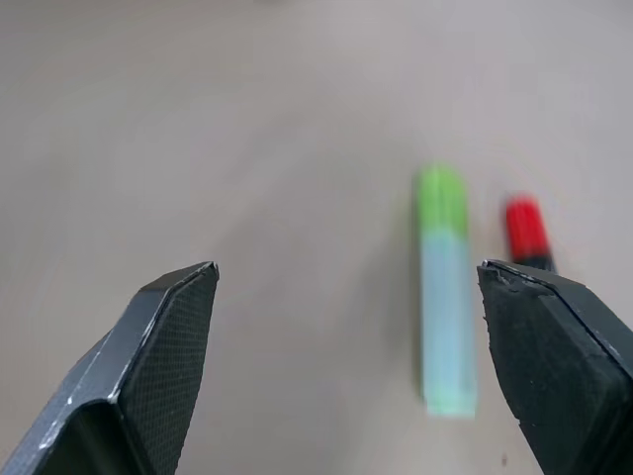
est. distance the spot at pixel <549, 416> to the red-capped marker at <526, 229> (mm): 151
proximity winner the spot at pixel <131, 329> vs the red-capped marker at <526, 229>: spot at pixel <131, 329>
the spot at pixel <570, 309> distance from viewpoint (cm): 6.7
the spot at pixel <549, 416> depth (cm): 6.8
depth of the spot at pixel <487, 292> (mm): 96
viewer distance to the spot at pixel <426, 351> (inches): 6.4
